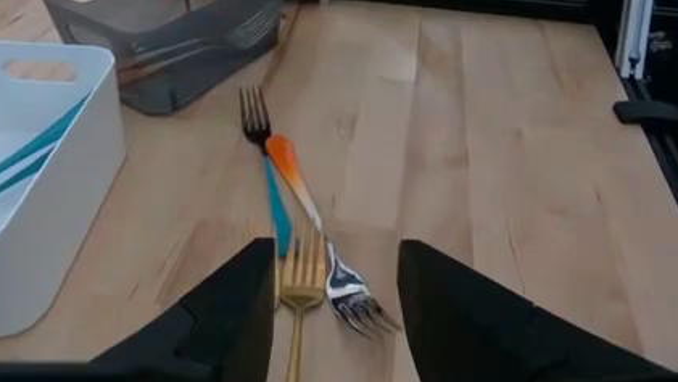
Question: In terms of distance from the camera, by what margin does the spot at (615, 78) exceed the spot at (176, 199)? No need to be exact. Reply in plain English.
Answer: From the viewpoint, the spot at (615, 78) is farther than the spot at (176, 199) by approximately 16 centimeters.

Question: Estimate the real-world distance between the spot at (615, 78) and the spot at (459, 173). No need to be exact. Reply in plain English.
Answer: The segment joining the spot at (615, 78) and the spot at (459, 173) has a length of 24 centimeters.

Question: What's the camera depth reading for the spot at (269, 232)? No need to be exact. Reply in plain English.
Answer: The z-distance from the camera to the spot at (269, 232) is 35 centimeters.

Question: How far would I have to move to get from the spot at (176, 199) to the spot at (641, 189) in a straight line? No need to be exact. Reply in plain English.
Answer: The direct distance between the spot at (176, 199) and the spot at (641, 189) works out to 35 centimeters.

